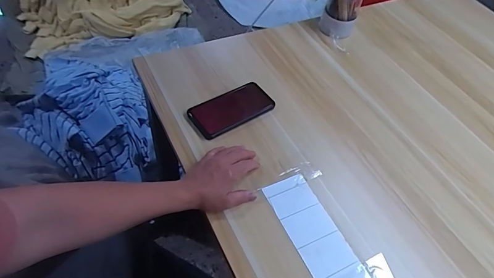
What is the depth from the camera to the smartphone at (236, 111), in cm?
64.5
